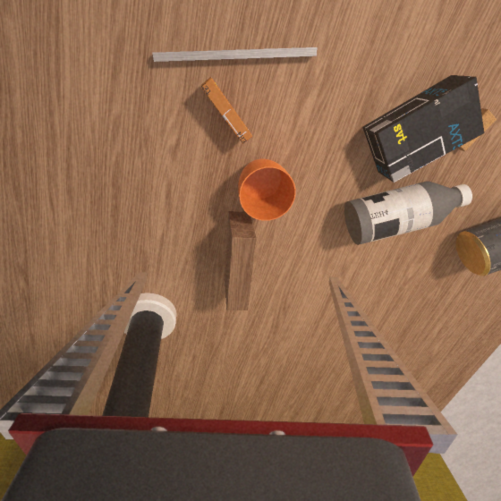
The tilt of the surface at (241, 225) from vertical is 0°.
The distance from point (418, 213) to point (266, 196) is 20.2 cm.
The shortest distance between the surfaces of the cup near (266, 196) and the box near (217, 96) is 2.7 cm.
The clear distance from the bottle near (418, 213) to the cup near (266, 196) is 9.0 cm.
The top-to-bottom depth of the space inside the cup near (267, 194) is 5.6 cm.
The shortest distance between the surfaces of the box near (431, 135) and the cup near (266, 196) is 11.3 cm.
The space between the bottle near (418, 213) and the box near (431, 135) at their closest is 2.0 cm.
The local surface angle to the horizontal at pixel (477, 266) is 90°.
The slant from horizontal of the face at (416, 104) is 90°.
